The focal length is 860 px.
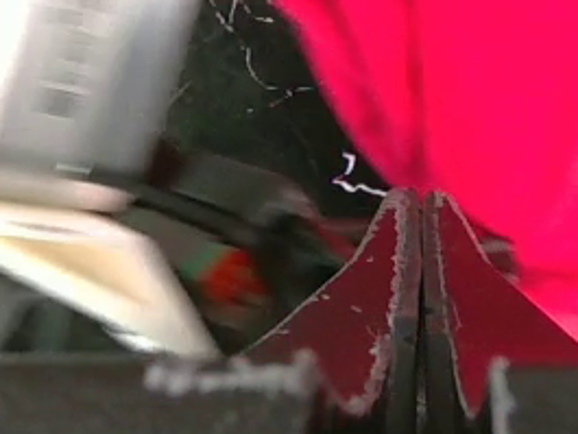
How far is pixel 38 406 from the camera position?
0.120 feet

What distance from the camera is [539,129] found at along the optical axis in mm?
219

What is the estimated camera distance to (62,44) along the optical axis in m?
0.107

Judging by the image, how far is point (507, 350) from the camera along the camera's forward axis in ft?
0.273

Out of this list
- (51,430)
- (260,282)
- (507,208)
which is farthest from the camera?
(507,208)

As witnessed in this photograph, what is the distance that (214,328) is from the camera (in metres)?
0.134

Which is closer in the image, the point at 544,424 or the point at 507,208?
the point at 544,424

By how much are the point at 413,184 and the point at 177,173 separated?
11.5 cm

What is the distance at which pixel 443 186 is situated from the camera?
229 millimetres

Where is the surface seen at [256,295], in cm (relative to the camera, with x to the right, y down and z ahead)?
(-0.5, 1.2, 14.2)

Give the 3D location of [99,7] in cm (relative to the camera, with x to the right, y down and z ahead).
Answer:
(-2.3, -2.5, 10.5)

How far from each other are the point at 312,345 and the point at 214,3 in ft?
0.590

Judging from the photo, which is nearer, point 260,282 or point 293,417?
point 293,417

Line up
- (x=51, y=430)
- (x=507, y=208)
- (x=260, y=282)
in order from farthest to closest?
(x=507, y=208) → (x=260, y=282) → (x=51, y=430)

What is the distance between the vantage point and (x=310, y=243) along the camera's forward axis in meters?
0.152

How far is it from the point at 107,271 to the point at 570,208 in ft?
0.448

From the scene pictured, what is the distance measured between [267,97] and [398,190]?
0.113 metres

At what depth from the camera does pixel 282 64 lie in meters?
0.249

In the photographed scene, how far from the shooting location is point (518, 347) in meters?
0.083

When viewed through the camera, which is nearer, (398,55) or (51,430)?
(51,430)

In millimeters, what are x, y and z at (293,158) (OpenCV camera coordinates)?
(2, -18, 258)

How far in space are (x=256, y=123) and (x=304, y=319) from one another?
167mm

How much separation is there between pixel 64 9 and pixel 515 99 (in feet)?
0.472
